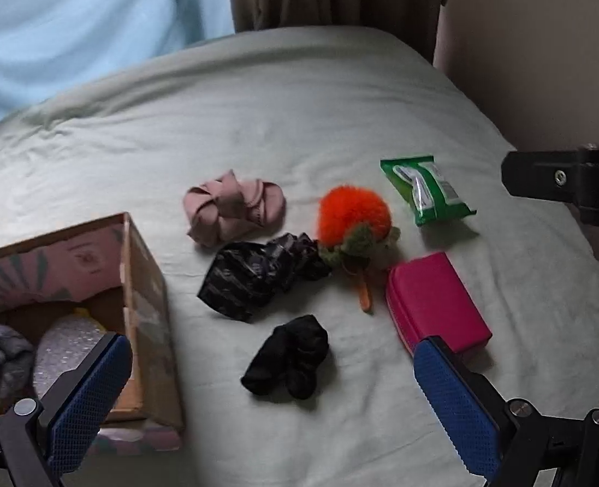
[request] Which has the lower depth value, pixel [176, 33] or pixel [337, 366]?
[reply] pixel [337, 366]
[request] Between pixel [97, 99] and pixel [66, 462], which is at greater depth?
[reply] pixel [97, 99]
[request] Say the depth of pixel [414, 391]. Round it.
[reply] ~10 inches
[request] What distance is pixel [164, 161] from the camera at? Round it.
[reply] ~17 inches
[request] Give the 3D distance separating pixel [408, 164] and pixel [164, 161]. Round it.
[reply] ~12 inches
